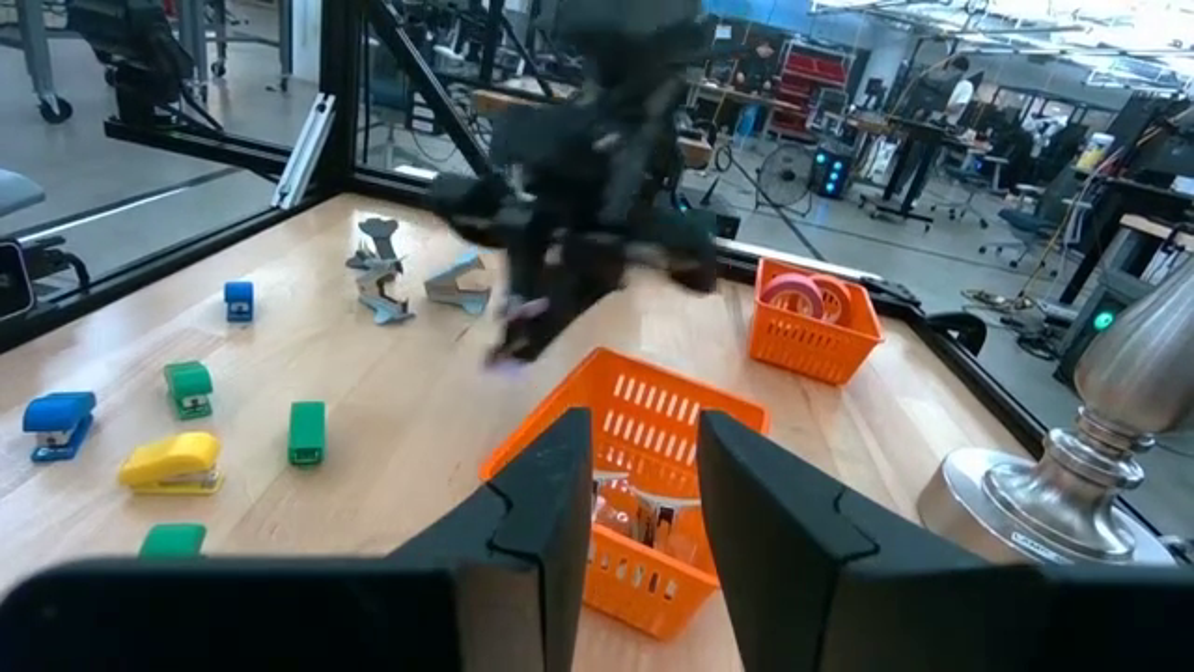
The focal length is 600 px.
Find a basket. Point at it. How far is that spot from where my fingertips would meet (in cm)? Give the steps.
Where the fingertips would meet: at (652, 438), depth ≈ 10.9 cm
Basket: at (818, 348), depth ≈ 52.3 cm
Forward = object depth - fingertip depth = 52.3 - 10.9 = 41.4 cm
Right of the fingertips ≈ 18.4 cm
Down from the fingertips ≈ -0.7 cm
Distance = sqrt(forward^2 + right^2 + down^2) = sqrt(41.4^2 + 18.4^2 + (-0.7)^2) = 45.3 cm
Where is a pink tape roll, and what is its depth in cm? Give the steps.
Position in the image: (790, 292)
Edge pixels: (765, 283), (821, 300)
Size in the image = sqrt((821 - 765)^2 + (300 - 283)^2) = 59 px
Real size ≈ 5.7 cm
Distance from the camera = focal length * real size / size in the image = 600 * 5.7 / 59 = 58.0 cm
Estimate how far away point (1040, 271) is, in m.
3.778
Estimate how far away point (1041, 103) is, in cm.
360.2
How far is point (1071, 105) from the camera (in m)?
3.548
